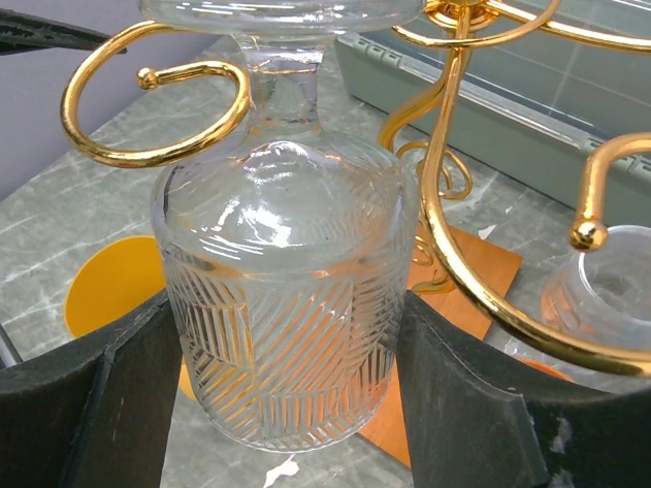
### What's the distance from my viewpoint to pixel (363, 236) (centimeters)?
Roughly 9.8 cm

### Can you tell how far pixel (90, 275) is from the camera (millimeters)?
Roughly 302 mm

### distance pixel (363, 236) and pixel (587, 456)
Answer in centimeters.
Roughly 5.8 cm

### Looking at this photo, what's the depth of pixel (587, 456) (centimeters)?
Roughly 4.8 cm

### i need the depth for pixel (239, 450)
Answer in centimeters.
Roughly 38.4 cm

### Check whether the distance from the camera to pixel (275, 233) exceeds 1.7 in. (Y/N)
Y

